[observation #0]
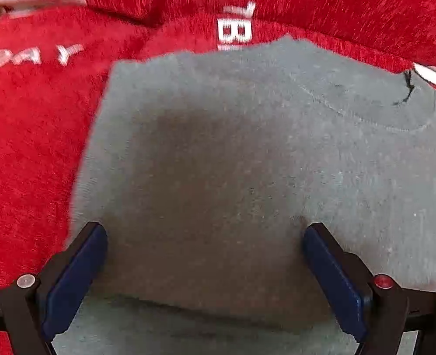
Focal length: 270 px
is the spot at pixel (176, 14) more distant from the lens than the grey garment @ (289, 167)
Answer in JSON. {"result": true}
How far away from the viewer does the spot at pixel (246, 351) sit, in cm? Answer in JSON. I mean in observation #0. {"result_cm": 10.4}
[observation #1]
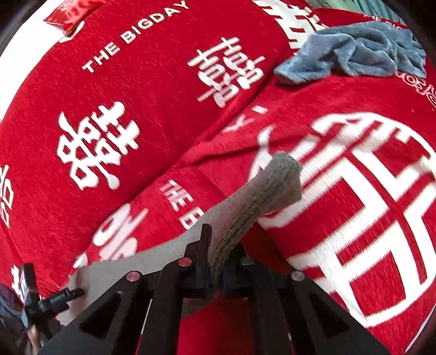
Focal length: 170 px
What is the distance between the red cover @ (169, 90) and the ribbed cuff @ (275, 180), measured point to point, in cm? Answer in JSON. {"result_cm": 32.1}
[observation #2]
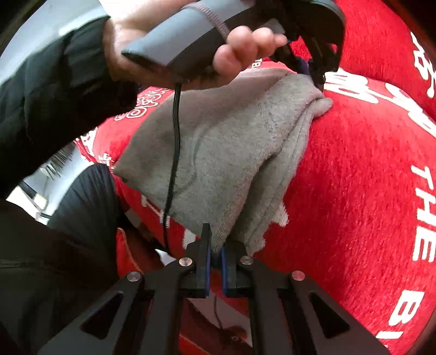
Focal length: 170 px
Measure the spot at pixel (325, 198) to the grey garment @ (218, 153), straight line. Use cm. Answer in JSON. {"result_cm": 9.5}
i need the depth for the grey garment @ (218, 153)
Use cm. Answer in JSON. {"result_cm": 13.1}
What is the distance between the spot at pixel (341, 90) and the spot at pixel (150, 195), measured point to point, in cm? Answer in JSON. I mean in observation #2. {"result_cm": 33.9}
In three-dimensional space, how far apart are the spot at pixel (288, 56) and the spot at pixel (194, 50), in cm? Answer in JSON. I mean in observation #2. {"result_cm": 16.2}
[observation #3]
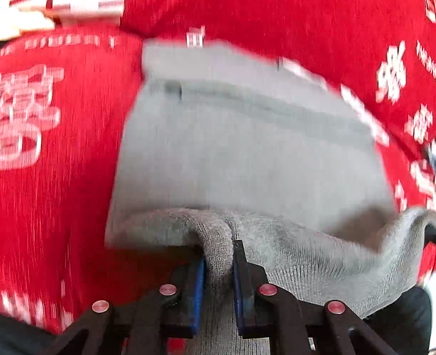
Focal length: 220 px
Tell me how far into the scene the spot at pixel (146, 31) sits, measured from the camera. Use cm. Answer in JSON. {"result_cm": 37.9}
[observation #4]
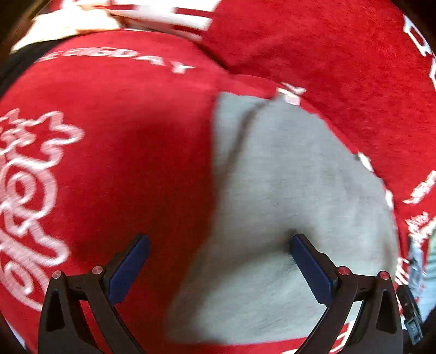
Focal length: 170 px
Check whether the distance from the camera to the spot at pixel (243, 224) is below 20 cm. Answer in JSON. {"result": true}
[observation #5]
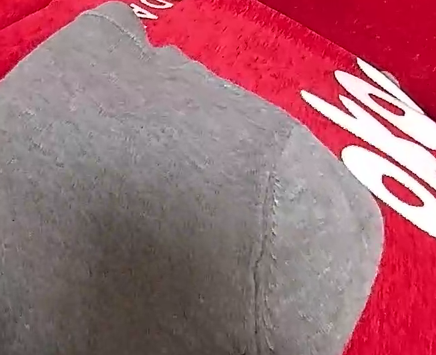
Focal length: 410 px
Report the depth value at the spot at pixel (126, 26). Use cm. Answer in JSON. {"result_cm": 25.7}
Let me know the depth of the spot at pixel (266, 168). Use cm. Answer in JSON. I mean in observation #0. {"result_cm": 14.2}
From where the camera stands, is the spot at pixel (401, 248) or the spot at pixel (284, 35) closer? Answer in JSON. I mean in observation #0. {"result": "spot at pixel (401, 248)"}
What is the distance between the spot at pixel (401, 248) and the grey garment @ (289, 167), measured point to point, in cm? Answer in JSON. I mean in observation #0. {"result_cm": 8.4}
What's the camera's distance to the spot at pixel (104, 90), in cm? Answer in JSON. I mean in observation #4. {"result_cm": 12.4}
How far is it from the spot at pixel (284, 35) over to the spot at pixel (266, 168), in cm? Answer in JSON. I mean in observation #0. {"result_cm": 13.0}
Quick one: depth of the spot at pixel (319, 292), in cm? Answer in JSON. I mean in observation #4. {"result_cm": 6.3}
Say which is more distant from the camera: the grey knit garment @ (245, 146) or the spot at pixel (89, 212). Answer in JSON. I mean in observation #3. {"result": "grey knit garment @ (245, 146)"}
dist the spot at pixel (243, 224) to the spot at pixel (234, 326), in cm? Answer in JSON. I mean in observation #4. {"result_cm": 7.7}
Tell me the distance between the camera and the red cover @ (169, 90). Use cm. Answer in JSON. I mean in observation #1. {"result_cm": 30.2}
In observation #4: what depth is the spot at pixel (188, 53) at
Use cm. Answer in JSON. {"result_cm": 20.0}
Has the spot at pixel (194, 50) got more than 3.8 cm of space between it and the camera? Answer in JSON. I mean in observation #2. {"result": true}
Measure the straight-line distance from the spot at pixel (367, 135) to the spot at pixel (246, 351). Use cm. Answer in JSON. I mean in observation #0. {"result_cm": 14.3}
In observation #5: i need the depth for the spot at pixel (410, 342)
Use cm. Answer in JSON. {"result_cm": 22.8}
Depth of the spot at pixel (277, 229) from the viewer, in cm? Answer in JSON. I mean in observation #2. {"result_cm": 12.3}
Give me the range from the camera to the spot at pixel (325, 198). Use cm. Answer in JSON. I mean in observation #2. {"result_cm": 11.4}
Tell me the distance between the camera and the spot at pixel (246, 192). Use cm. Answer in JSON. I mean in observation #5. {"result_cm": 19.5}
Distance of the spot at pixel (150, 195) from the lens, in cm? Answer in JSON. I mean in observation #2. {"result_cm": 16.8}
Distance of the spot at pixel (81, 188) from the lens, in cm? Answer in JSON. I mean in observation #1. {"result_cm": 28.5}
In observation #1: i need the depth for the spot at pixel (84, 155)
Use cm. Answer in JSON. {"result_cm": 27.1}
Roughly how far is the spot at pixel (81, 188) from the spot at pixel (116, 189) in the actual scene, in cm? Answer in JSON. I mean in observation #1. {"result_cm": 8.9}
